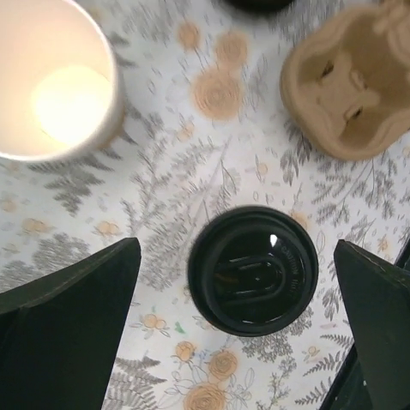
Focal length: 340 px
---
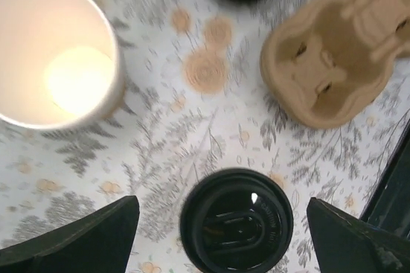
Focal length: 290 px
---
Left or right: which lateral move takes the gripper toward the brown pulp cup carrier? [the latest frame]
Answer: right
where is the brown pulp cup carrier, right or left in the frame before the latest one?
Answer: right
